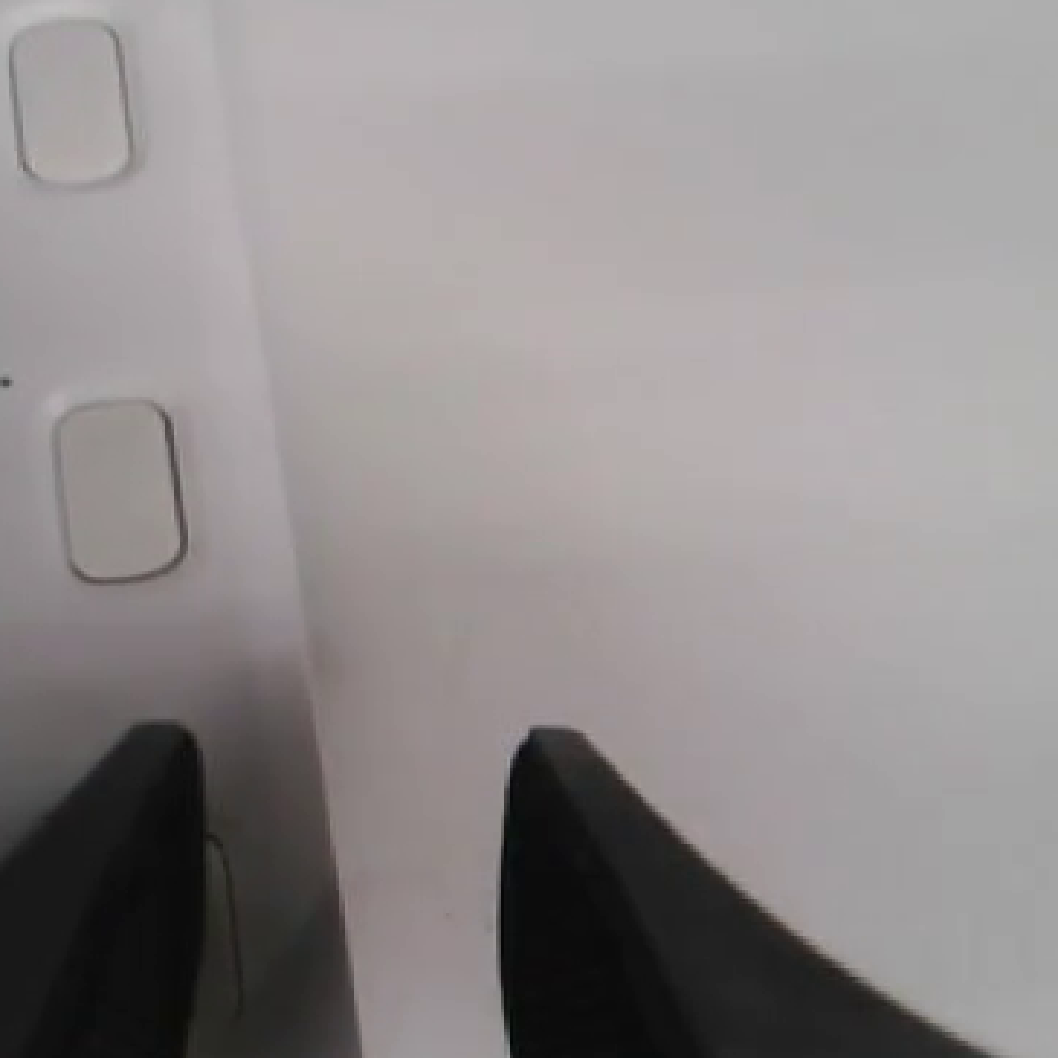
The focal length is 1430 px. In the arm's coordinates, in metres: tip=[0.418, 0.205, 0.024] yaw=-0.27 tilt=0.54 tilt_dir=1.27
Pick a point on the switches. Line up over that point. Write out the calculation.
Switches: pixel (224, 920)
Spot straight below the gripper: (345, 891)
Offset right in the picture ≈ -0.011 m
Offset up in the picture ≈ -0.003 m
Picture right, in the arm's axes = (cos(yaw), sin(yaw)) = (cos(-0.27), sin(-0.27)) = (0.964, -0.267)
Picture up, in the arm's axes = (-sin(yaw), cos(yaw)) = (0.267, 0.964)
Move = offset right × picture right + offset up × picture up = -0.011 × (0.964, -0.267) + (-0.003) × (0.267, 0.964) = (-0.011, 0.000) m
Target = tip + move = (0.418, 0.205) + (-0.011, 0.000) = (0.407, 0.205) m
Distance to move = √((-0.011)² + 0.000²) = 0.011 m
Lined up before the move (within 0.02 m)? 0.011 < 0.02, so yes
